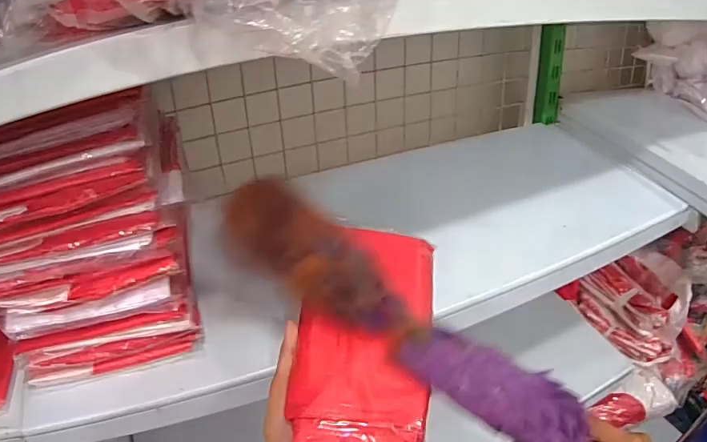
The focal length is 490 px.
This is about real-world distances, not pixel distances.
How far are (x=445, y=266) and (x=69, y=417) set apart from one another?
411 mm

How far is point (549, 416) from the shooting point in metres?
0.335

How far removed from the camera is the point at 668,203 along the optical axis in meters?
0.610

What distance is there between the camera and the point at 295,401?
36.3 centimetres

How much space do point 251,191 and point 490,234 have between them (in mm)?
298

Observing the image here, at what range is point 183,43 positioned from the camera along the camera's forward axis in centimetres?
25.3

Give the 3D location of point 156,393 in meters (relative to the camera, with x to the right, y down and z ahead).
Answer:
(-0.181, 0.157, 0.404)

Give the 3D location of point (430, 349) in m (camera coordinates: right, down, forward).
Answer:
(0.058, 0.099, 0.367)

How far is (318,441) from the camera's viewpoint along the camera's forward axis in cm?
33.0

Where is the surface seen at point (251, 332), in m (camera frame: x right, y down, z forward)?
(-0.102, 0.109, 0.471)

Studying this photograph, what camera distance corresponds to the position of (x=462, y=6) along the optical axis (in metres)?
0.309

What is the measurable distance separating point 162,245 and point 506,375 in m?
0.296

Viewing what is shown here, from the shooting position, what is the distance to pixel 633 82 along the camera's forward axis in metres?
0.990

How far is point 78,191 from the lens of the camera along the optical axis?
34.1 centimetres

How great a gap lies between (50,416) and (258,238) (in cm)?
26.9

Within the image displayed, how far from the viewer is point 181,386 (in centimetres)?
41.5

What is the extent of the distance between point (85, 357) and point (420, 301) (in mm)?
320

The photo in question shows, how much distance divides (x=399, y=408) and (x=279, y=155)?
0.469 metres
